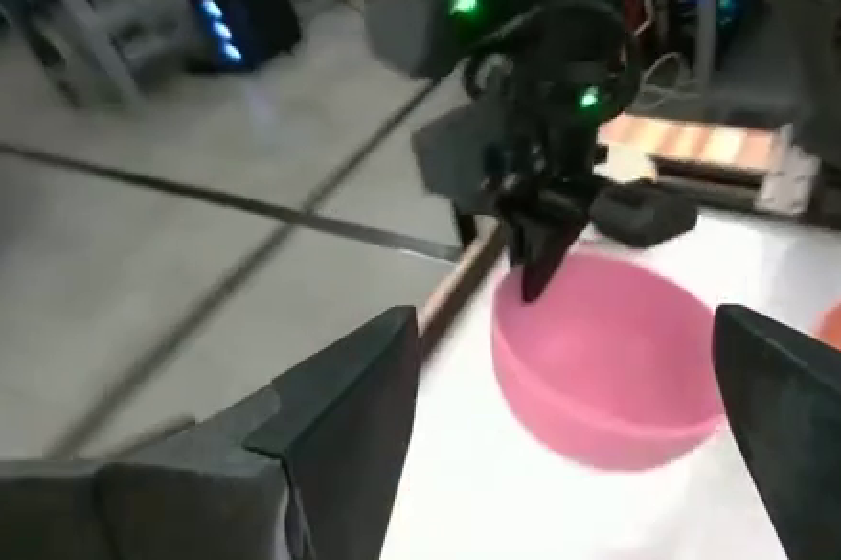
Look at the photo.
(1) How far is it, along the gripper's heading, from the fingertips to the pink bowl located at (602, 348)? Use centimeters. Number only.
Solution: 24.9
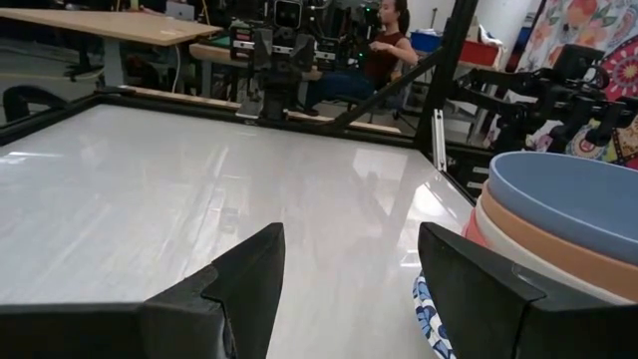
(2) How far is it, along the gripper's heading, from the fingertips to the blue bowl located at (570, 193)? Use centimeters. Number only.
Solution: 16.6
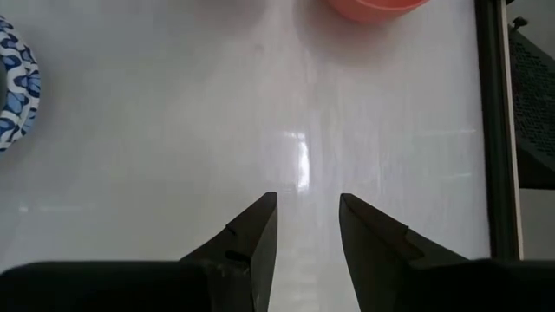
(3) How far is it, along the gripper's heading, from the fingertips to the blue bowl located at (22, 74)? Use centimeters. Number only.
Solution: 18.5
